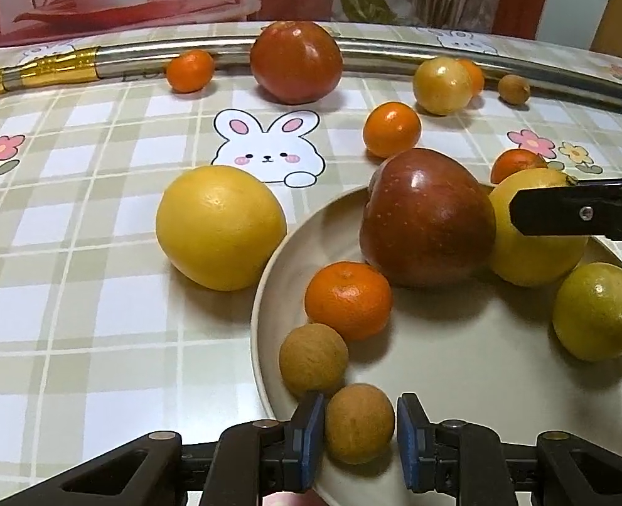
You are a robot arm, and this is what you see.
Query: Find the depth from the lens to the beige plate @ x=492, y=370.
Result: That's 7.4 in.
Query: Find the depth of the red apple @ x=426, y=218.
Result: That's 7.0 in.
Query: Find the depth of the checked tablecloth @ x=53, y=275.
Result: That's 8.4 in.
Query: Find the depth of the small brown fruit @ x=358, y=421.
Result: That's 5.3 in.
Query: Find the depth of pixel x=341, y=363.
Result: That's 6.3 in.
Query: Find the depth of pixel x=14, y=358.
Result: That's 7.1 in.
